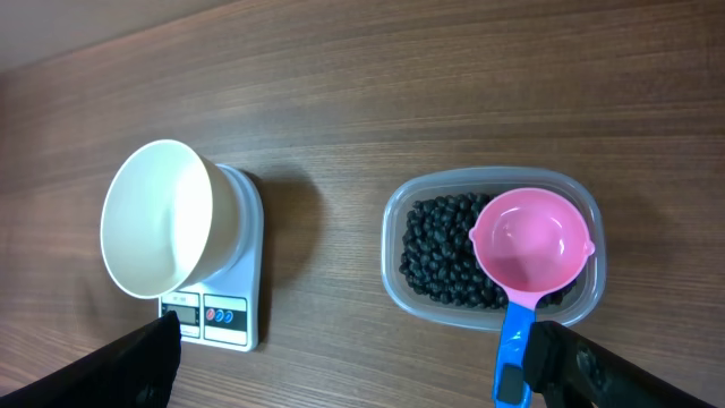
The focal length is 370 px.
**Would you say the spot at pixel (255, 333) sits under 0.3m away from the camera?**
Nope

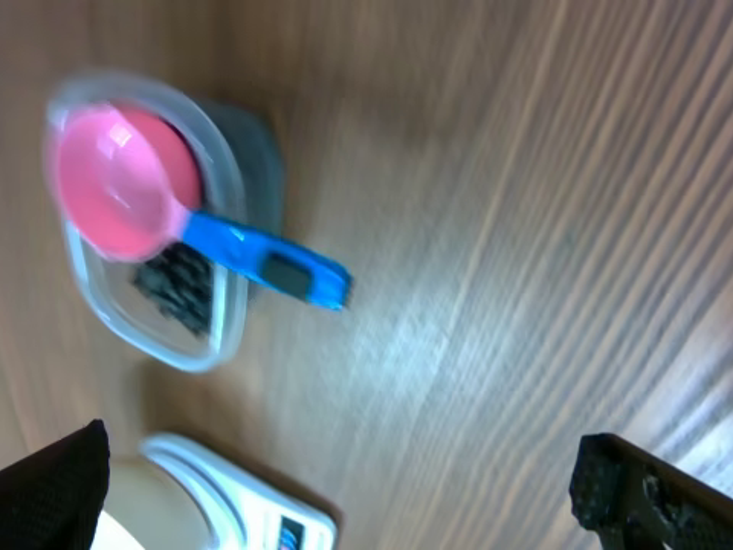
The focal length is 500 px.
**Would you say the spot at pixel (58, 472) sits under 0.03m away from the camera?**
Nope

